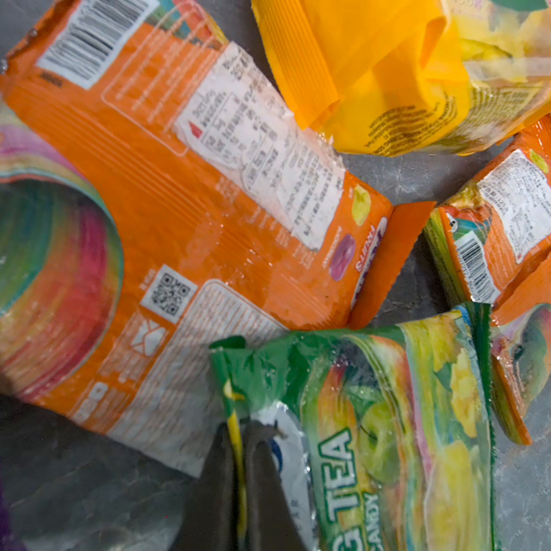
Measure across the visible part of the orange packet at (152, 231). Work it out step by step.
Actual size ≈ 11.5 cm
Edges: (16, 395), (273, 87)
Apparent size = √((273 − 16)² + (395 − 87)²) = 401 px
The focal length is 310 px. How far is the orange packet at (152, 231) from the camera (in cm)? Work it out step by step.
Distance from the camera = focal length × actual size ÷ apparent size = 310 × 11.5 ÷ 401 = 8.9 cm
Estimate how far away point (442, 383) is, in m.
0.117
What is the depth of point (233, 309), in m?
0.093
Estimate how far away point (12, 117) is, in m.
0.077
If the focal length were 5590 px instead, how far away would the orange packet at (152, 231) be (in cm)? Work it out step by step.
Distance from the camera = focal length × actual size ÷ apparent size = 5590 × 11.5 ÷ 401 = 160.3 cm
